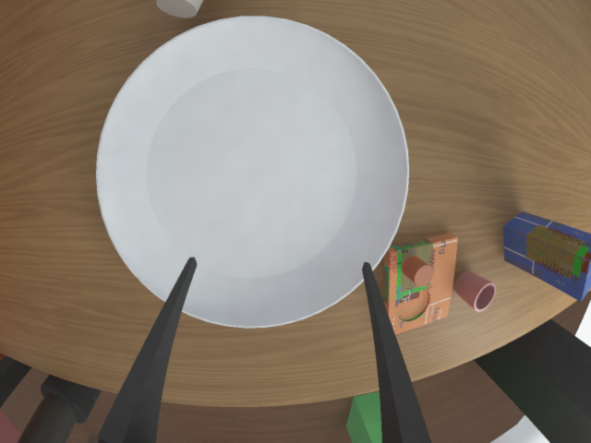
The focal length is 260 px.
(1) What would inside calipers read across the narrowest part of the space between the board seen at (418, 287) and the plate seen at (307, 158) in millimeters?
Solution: 15 millimeters.
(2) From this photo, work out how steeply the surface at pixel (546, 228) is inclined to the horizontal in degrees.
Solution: 90 degrees.
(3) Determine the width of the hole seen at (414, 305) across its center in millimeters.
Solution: 38 millimeters.
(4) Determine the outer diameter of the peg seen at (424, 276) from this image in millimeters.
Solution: 19 millimeters.
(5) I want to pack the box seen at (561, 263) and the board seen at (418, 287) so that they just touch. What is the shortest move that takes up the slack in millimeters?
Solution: 87 millimeters.
